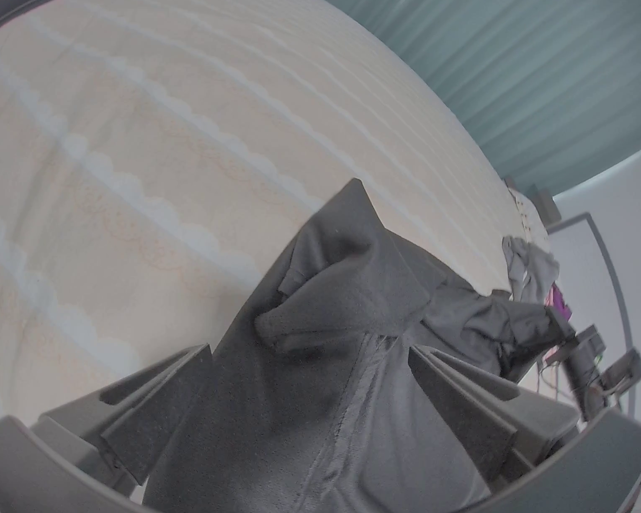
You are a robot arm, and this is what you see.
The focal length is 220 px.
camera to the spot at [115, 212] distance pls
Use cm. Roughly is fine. 9 cm
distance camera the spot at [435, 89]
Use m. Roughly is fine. 1.01 m
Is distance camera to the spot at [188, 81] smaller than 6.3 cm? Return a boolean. false
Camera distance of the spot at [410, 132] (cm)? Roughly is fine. 34 cm
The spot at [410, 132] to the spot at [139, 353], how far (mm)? 453 mm
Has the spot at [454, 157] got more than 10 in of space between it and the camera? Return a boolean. true
